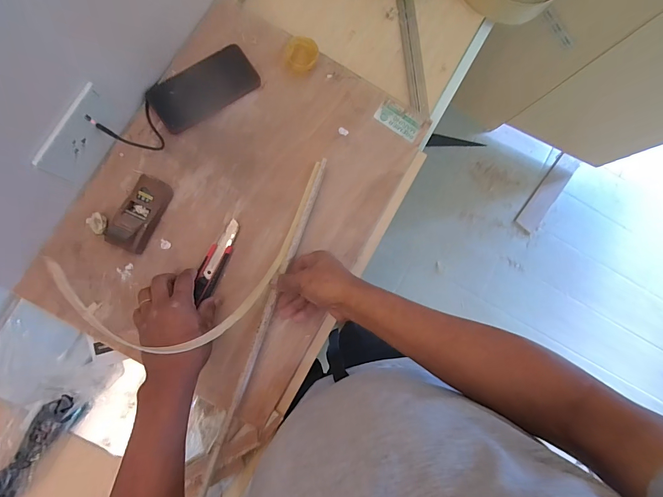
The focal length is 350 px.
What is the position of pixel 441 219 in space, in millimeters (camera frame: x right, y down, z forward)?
(438, -117, 1382)

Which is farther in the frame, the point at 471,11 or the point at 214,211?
the point at 471,11

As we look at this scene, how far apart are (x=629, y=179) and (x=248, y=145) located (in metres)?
1.699

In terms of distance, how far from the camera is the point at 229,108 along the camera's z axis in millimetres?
527

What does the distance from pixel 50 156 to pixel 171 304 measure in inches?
8.95

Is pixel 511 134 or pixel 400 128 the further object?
pixel 511 134

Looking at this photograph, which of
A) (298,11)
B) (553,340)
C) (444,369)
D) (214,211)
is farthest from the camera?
(553,340)

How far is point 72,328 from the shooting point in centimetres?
47.5

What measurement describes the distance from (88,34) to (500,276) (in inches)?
56.15

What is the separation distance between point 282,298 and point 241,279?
65 mm

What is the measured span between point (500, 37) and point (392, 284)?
949 millimetres

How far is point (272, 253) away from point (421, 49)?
441 millimetres

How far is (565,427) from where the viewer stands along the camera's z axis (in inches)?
11.48

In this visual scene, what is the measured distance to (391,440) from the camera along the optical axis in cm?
26.2

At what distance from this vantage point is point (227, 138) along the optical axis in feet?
1.720

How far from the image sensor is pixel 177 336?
401mm

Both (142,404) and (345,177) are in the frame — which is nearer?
(142,404)

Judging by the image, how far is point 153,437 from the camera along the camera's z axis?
1.124 ft

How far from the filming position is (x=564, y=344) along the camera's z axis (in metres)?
1.367

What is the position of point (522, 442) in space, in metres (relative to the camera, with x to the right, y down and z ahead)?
(0.151, 0.154, 0.275)

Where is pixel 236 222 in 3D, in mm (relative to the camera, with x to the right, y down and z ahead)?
(-140, -38, 506)

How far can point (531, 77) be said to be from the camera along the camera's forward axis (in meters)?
1.241

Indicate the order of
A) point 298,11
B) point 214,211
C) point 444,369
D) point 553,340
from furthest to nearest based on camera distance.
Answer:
point 553,340 → point 298,11 → point 214,211 → point 444,369
